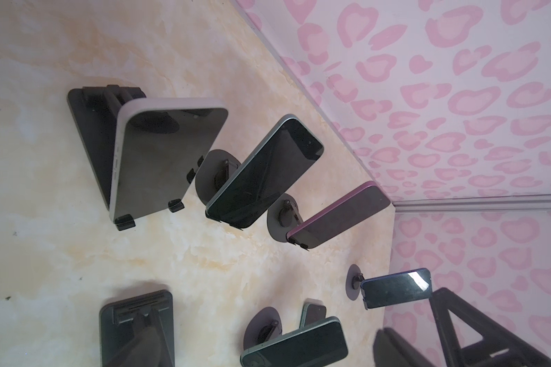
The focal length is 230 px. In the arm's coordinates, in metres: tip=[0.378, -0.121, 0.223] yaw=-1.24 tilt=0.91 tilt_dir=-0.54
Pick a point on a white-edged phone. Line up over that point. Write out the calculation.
White-edged phone: pixel (161, 159)
Where the gripper would land: (120, 270)
Error right in the image: about -0.003 m
Error up in the image: about 0.090 m
Image right, in the arm's axes = (cos(yaw), sin(yaw)) = (cos(-1.24), sin(-1.24)) = (0.325, -0.946)
Image up, in the arm's axes = (-sin(yaw), cos(yaw)) = (0.946, 0.325)
Move = error right * image right + error up * image up = -0.003 * (0.325, -0.946) + 0.090 * (0.946, 0.325) = (0.084, 0.032) m
Target = tip + move = (0.378, -0.121) + (0.084, 0.032) = (0.462, -0.089) m
Distance to move = sqrt(0.084^2 + 0.032^2) = 0.090 m
Lined up before the move (within 0.02 m)? 0.090 >= 0.02, so no
